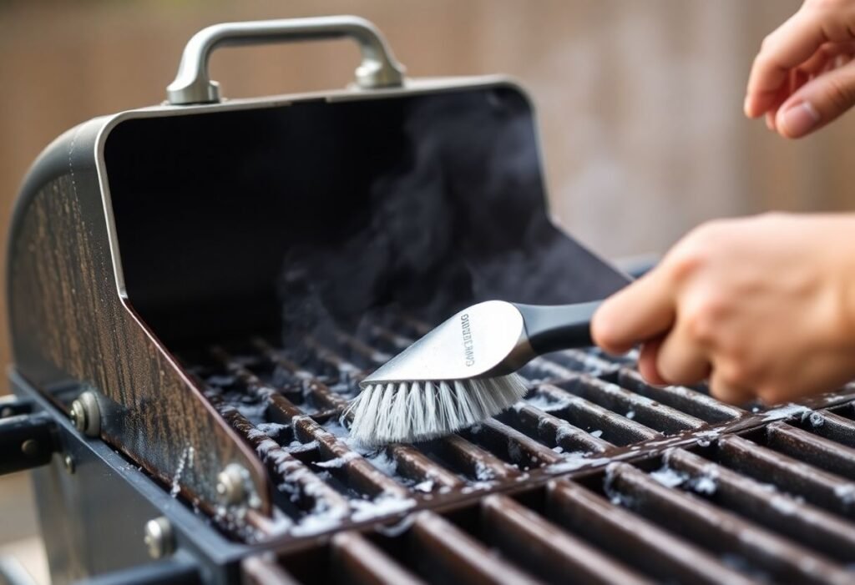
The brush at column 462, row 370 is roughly 73 mm across.
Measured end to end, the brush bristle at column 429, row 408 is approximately 125 mm.
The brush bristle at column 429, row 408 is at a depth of 1086 mm.
